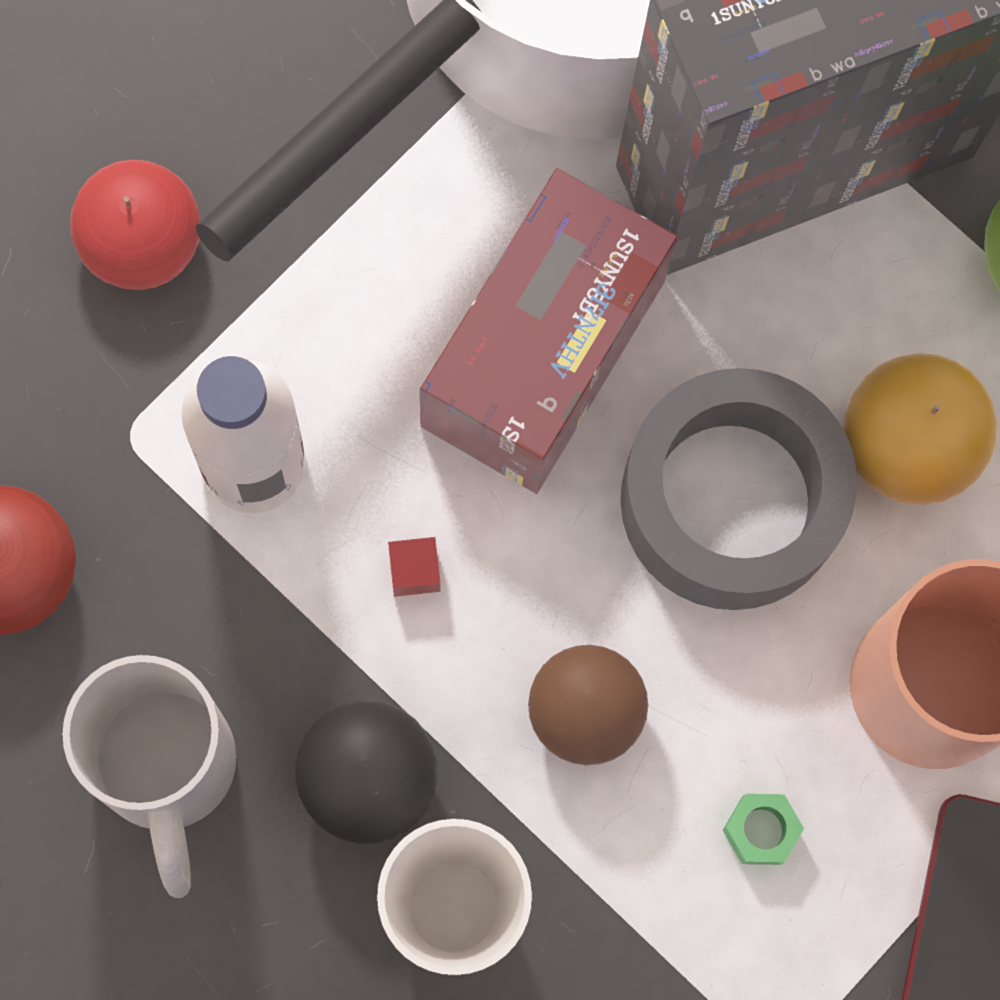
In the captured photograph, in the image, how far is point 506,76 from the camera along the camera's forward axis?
48.86 inches

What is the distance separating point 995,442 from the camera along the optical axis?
1228 millimetres

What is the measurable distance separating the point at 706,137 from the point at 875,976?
1.348 feet

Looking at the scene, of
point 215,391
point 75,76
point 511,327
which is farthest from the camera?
point 75,76

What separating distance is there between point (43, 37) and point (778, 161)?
0.39m

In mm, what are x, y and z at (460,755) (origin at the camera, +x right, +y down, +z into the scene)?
(-19, 123, 1232)

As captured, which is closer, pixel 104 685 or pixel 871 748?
pixel 104 685

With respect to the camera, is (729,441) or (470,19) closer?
(470,19)

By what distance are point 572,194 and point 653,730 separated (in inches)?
10.24

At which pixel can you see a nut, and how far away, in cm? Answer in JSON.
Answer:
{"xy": [783, 816], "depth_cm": 121.3}

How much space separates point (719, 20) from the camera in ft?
3.56

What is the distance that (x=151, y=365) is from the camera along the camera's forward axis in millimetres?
1270

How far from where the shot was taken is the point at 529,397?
119.2cm

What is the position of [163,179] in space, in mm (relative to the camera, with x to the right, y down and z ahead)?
(-163, -155, 1237)

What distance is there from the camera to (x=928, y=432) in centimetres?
120.3

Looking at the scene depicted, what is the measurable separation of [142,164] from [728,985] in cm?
48.4

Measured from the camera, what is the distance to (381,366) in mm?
1272

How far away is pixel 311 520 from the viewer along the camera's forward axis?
4.116ft
